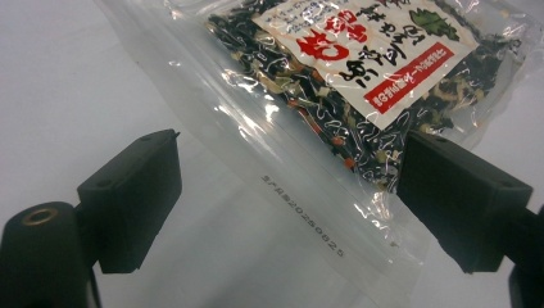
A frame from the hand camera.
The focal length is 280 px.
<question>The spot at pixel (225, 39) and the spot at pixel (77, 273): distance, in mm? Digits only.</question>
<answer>138</answer>
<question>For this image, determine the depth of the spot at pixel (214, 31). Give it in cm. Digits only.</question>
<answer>16.0</answer>
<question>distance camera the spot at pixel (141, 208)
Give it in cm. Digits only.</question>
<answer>7.6</answer>
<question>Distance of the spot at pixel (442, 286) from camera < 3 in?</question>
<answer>No</answer>
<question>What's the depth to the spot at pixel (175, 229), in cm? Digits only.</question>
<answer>11.5</answer>
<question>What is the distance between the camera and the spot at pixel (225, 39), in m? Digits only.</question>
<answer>0.157</answer>
